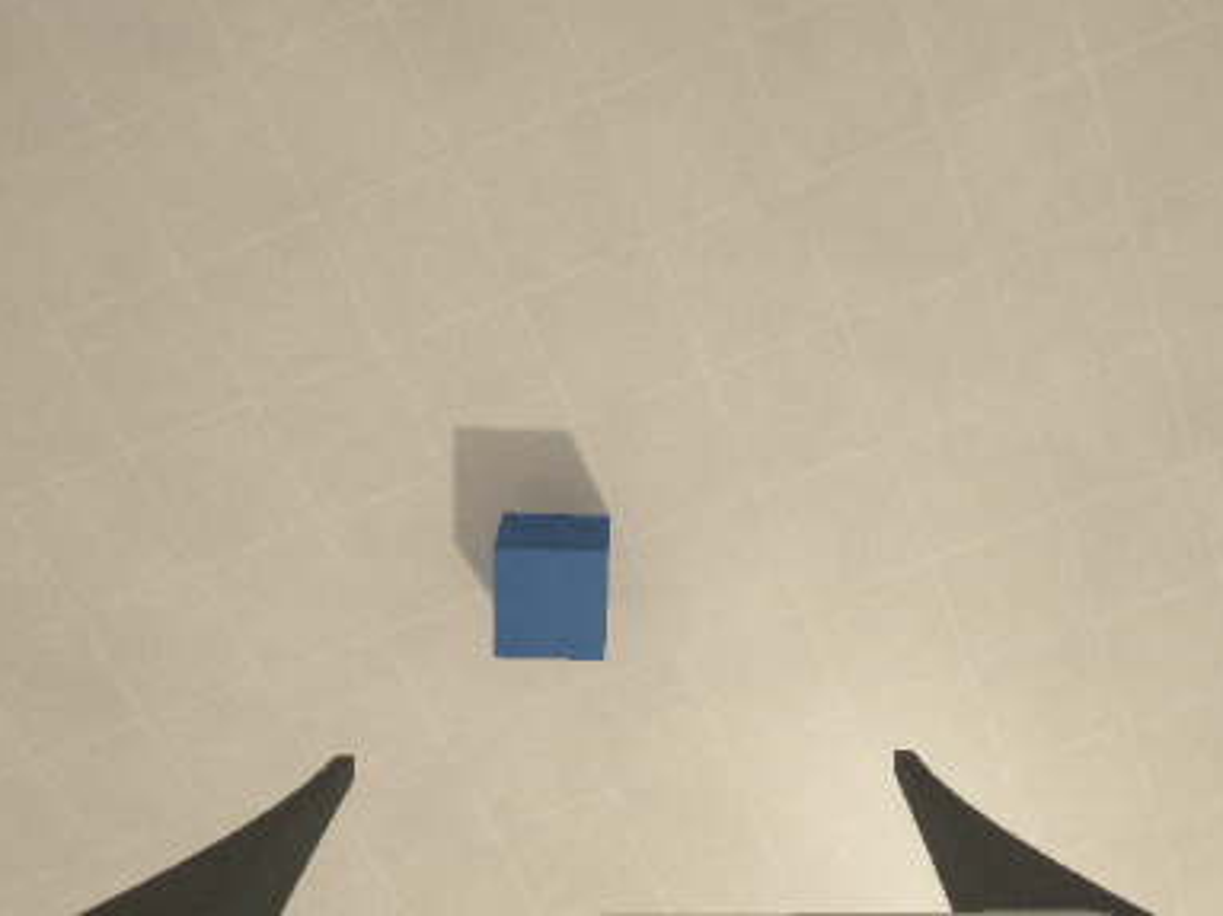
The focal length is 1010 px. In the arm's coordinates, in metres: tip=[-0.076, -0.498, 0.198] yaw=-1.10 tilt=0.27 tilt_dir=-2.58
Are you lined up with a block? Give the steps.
Block: at (550, 585)
Where the gripper would land: (628, 341)
Error right in the picture: about -0.031 m
Error up in the picture: about -0.087 m
Picture right, in the arm's axes = (cos(yaw), sin(yaw)) = (cos(-1.10), sin(-1.10)) = (0.454, -0.891)
Picture up, in the arm's axes = (-sin(yaw), cos(yaw)) = (0.891, 0.454)
Move = error right * picture right + error up * picture up = -0.031 * (0.454, -0.891) + (-0.087) * (0.891, 0.454) = (-0.092, -0.012) m
Goal = tip + move = (-0.076, -0.498) + (-0.092, -0.012) = (-0.168, -0.510) m
Length of the move = sqrt((-0.092)^2 + (-0.012)^2) = 0.093 m
Lined up (within 0.02 m)? 0.093 >= 0.02, so no
